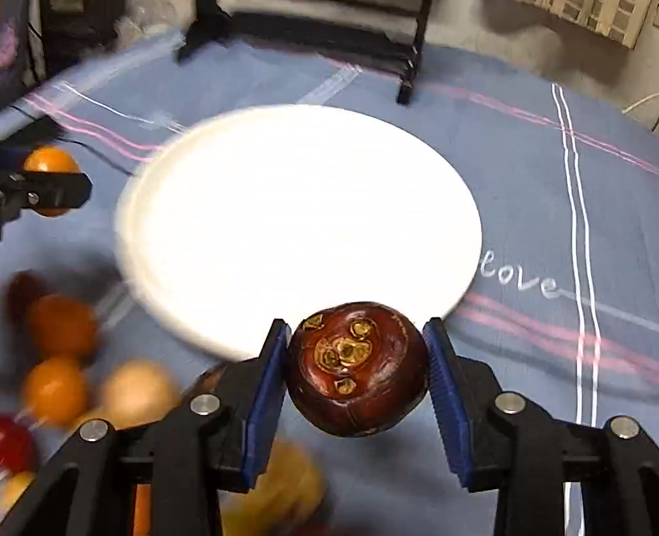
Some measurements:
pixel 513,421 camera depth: 3in
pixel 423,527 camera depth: 6in
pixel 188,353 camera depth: 9in
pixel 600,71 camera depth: 32in
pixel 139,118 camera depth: 15in
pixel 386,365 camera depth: 4in
